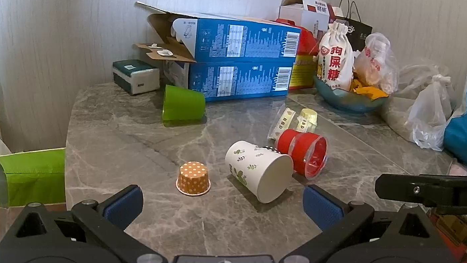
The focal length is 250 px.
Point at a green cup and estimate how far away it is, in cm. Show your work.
Pixel: (182, 103)
Endpoints: (162, 105), (205, 109)
Size in the image = √((205 - 162)² + (109 - 105)²) = 43 px
True size ≈ 8.9 cm
Distance from the camera = focal length · true size / size in the image = 250 · 8.9 / 43 = 51.7 cm
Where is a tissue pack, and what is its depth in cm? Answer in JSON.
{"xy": [136, 76], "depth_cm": 58.9}
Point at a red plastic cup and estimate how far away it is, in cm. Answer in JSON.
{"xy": [304, 155], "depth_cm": 35.2}
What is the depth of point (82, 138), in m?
0.416
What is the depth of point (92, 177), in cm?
33.3
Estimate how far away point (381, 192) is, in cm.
15.1
